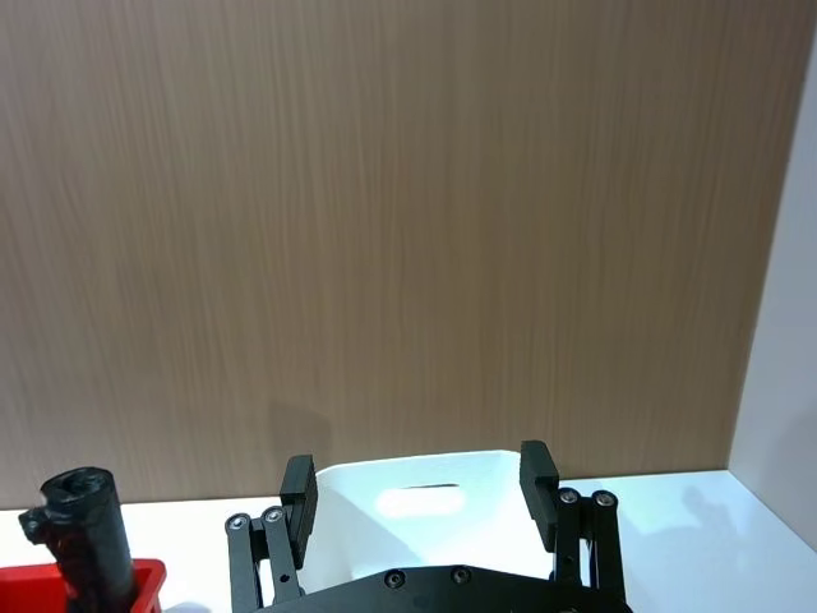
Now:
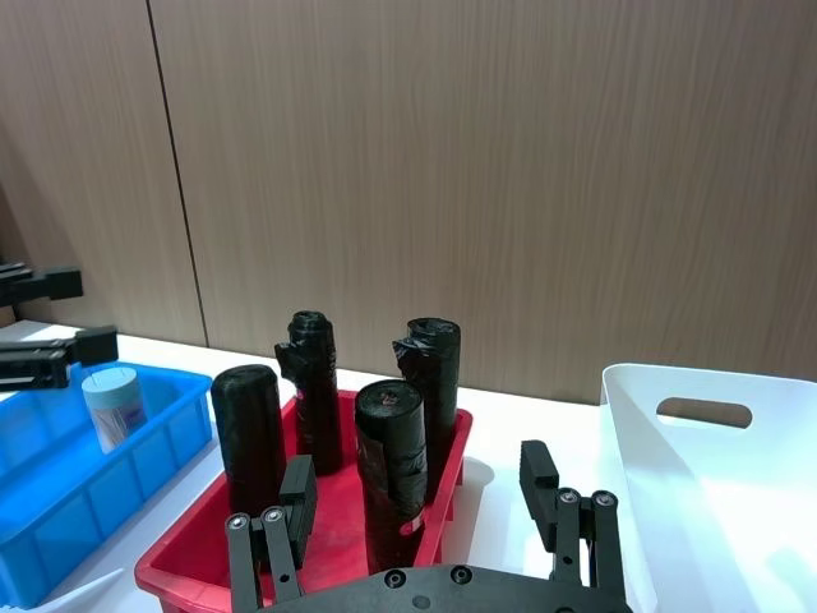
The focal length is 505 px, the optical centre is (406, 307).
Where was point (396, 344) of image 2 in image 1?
[24, 517]
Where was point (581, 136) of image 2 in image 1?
[267, 218]
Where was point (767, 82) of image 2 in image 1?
[429, 162]
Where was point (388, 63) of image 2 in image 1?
[25, 143]
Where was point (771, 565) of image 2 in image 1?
out of view
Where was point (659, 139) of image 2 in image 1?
[344, 219]
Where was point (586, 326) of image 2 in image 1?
[316, 411]
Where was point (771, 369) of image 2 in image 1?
[492, 424]
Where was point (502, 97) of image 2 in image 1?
[172, 181]
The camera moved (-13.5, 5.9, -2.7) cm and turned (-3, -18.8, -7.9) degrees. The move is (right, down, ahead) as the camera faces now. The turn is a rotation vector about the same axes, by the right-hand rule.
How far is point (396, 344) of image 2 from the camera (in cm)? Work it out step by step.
In image 1: (24, 517)
Lens distortion: small
Corrected for the turn = (24, 517) rotated by (3, 18.8, 7.9) degrees = (225, 421)
Disparity in x = 225 - 396 = -171 px
Pixels from centre = 225 - 406 = -181 px
Depth = (focal length * move right - pixels from centre * move ahead) / disparity = (505 * (-13.5) - (-181) * (-2.7)) / (-171) = (-6817.5 - 488.7) / (-171) = -7306.2 / (-171) = 42.7 cm
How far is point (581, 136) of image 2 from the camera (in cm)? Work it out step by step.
In image 1: (267, 218)
Lens distortion: small
Corrected for the turn = (267, 218) rotated by (3, 18.8, 7.9) degrees = (450, 187)
Disparity in x = 450 - 581 = -131 px
Pixels from centre = 450 - 406 = 44 px
Depth = (focal length * move right - pixels from centre * move ahead) / disparity = (505 * (-13.5) - 44 * (-2.7)) / (-131) = (-6817.5 - (-118.8)) / (-131) = -6698.7 / (-131) = 51.1 cm
